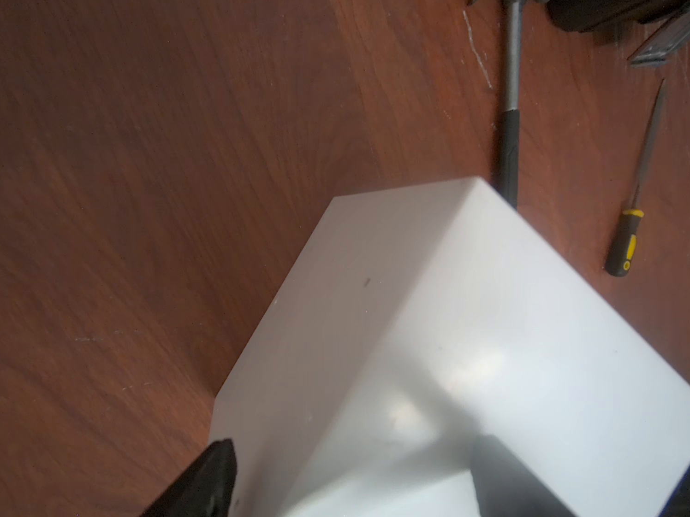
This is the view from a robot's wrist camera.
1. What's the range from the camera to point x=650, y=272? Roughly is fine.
32 cm.
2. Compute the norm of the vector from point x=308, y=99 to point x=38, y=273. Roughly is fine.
18 cm.
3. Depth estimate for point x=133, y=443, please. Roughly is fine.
20 cm.
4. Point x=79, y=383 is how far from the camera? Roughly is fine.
19 cm.
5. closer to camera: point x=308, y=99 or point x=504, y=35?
Point x=308, y=99.
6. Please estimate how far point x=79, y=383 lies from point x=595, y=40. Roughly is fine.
45 cm.
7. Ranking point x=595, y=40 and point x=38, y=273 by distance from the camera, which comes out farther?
Point x=595, y=40.
